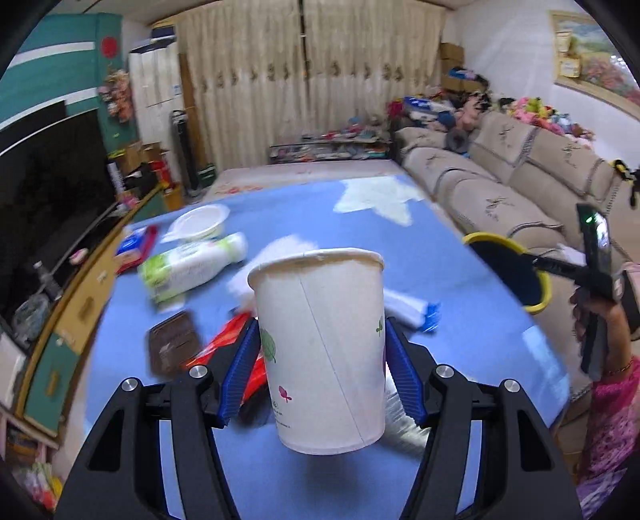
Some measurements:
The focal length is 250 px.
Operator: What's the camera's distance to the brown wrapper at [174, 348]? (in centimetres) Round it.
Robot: Around 22 cm
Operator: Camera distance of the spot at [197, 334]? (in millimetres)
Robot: Around 224 mm
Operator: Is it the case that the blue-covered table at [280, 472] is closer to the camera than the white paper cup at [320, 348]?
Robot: No
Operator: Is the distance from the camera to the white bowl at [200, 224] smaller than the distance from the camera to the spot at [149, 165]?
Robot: Yes
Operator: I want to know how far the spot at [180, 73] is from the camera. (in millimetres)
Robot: Around 1648 mm
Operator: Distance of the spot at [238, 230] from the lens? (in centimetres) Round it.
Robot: Around 41 cm
